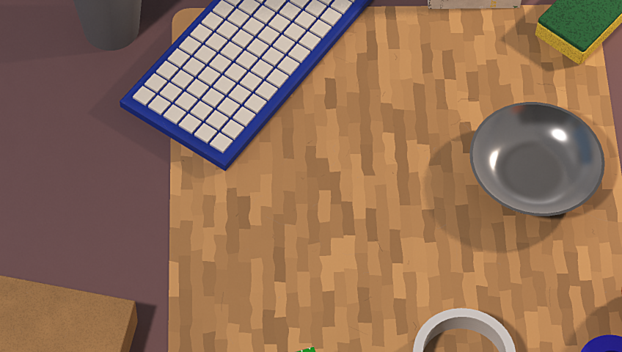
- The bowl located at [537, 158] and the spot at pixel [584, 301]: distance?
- 0.16 m
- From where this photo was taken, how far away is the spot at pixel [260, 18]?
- 1.77 m
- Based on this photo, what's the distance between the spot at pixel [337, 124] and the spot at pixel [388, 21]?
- 0.14 m
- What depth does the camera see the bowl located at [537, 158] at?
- 1.71 m
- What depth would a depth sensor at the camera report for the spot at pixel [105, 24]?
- 1.72 m
